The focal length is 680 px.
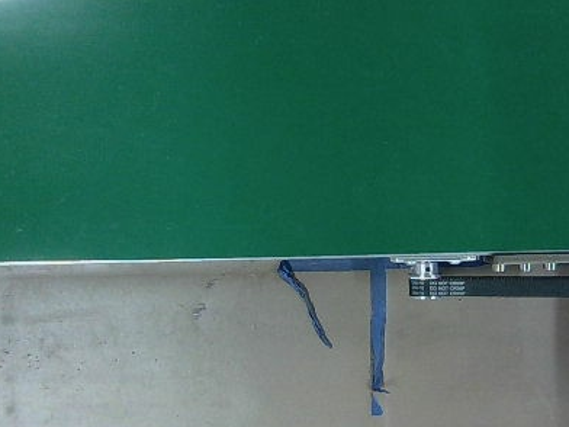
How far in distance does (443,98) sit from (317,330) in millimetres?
171

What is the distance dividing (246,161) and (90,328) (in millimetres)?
167

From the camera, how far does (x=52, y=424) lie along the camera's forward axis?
0.450 m

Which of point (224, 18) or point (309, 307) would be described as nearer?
point (224, 18)

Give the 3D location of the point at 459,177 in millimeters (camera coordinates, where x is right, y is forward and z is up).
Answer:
(96, 368, 20)

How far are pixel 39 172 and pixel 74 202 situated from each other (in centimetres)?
2.5

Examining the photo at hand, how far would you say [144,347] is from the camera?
448mm

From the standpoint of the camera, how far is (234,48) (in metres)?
0.376

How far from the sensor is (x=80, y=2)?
381mm

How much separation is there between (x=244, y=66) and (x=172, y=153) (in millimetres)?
62

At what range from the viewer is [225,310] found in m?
0.445

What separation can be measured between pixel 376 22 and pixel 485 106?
0.075 meters

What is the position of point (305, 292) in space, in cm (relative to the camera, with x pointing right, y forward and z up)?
(1.4, 44.2, -5.2)

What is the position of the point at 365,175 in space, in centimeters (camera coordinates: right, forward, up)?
(4.4, 37.1, 2.1)

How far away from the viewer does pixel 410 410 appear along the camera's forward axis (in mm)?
437

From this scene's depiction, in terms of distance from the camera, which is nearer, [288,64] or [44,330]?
[288,64]

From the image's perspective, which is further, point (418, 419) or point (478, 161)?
point (418, 419)

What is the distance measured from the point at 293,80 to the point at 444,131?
0.087 metres

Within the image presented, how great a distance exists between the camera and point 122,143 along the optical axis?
379 mm

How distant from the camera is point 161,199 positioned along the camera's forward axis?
1.237 ft

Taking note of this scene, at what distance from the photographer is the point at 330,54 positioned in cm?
37.3
